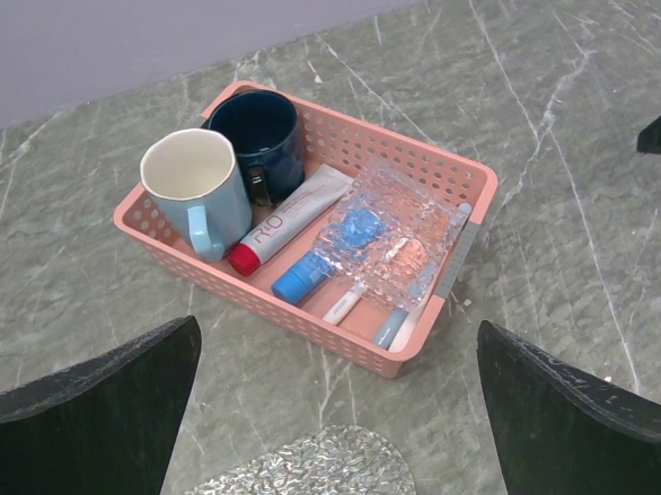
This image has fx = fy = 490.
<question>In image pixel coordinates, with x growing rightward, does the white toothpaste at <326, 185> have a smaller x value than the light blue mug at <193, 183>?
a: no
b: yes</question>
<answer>a</answer>
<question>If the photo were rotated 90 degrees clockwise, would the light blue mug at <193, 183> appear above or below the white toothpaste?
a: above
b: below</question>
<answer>a</answer>
